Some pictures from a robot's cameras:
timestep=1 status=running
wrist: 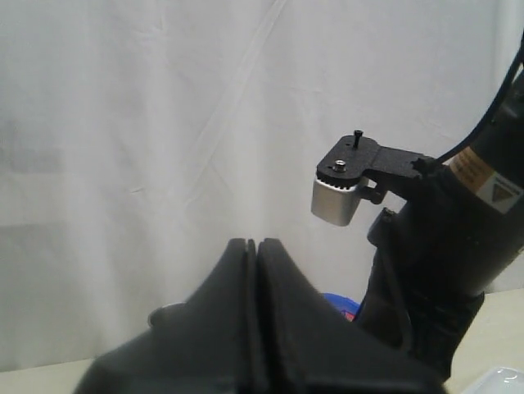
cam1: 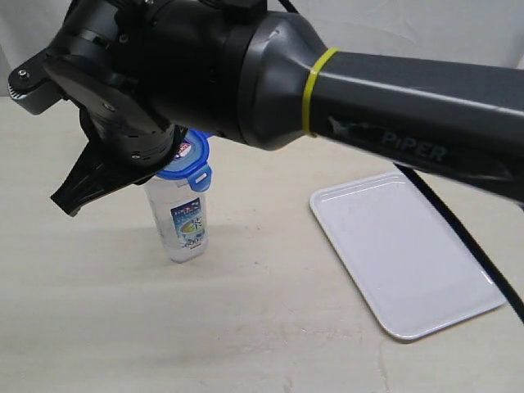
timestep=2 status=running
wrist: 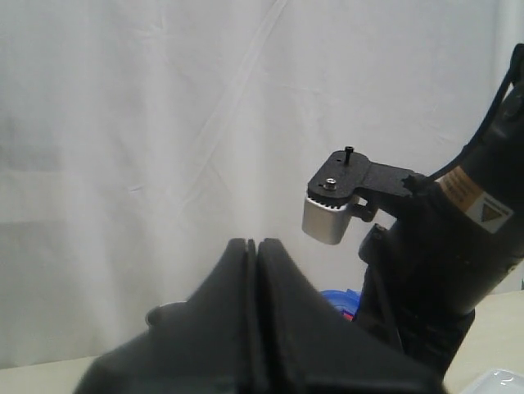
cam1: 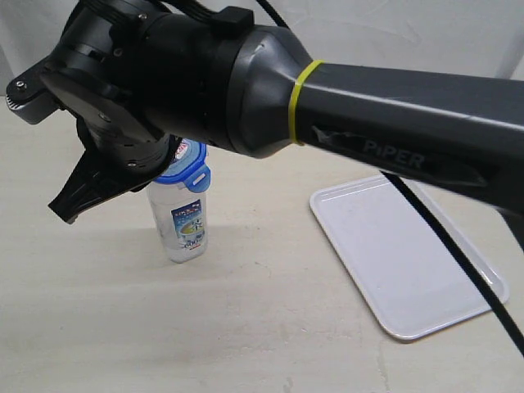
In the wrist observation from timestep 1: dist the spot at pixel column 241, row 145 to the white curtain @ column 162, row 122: 4.8 inches
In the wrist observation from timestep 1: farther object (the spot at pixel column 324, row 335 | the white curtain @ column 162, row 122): the white curtain @ column 162, row 122
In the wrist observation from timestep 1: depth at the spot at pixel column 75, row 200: 21.7 inches
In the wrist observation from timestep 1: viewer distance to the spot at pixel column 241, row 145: 24.5 inches
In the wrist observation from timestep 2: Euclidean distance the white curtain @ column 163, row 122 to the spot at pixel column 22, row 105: 6.9 inches
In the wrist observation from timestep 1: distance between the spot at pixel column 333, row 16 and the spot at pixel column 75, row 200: 18.6 inches
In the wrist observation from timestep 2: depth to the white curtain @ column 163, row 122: 22.8 inches
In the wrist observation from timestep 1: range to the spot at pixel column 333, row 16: 25.2 inches
